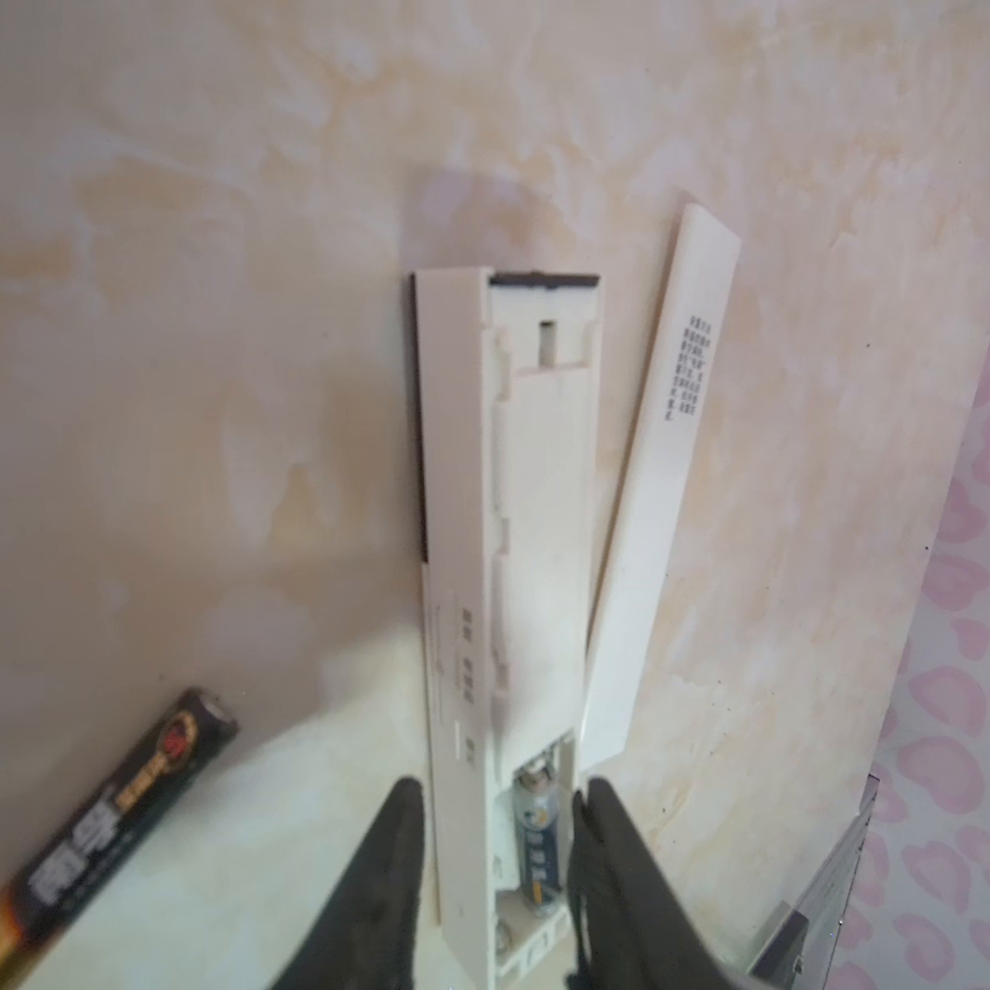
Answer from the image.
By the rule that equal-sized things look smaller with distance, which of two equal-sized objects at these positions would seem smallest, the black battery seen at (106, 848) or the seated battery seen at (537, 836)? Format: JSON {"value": "the seated battery"}
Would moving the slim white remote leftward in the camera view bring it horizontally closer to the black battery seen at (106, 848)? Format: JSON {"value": "yes"}
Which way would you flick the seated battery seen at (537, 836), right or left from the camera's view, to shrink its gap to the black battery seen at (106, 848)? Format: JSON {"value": "left"}
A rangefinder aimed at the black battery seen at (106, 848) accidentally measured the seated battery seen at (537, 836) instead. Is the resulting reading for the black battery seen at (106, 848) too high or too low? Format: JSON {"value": "too high"}
